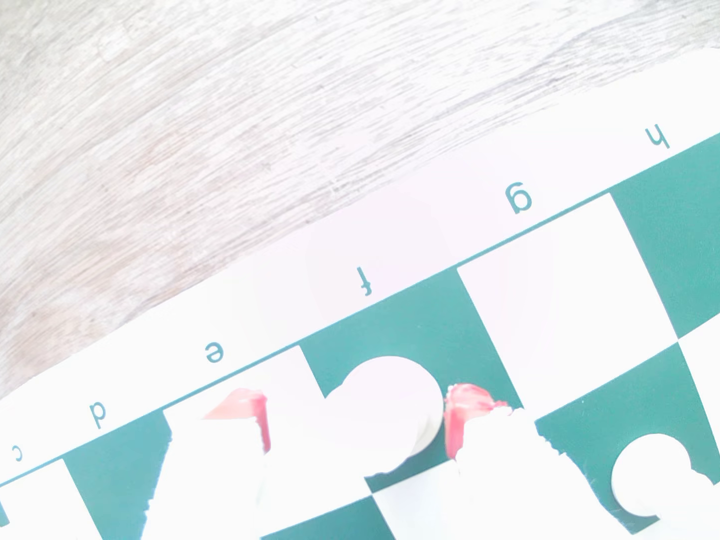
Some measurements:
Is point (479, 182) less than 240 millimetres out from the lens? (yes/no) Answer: yes
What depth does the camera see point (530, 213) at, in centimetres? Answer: Roughly 13 centimetres from the viewpoint.
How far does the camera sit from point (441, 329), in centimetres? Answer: It's about 13 centimetres away.
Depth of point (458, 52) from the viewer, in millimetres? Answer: The camera is 137 millimetres from point (458, 52).
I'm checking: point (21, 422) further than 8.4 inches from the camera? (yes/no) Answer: no
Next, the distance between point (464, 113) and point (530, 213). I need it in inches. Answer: Approximately 1 inch.
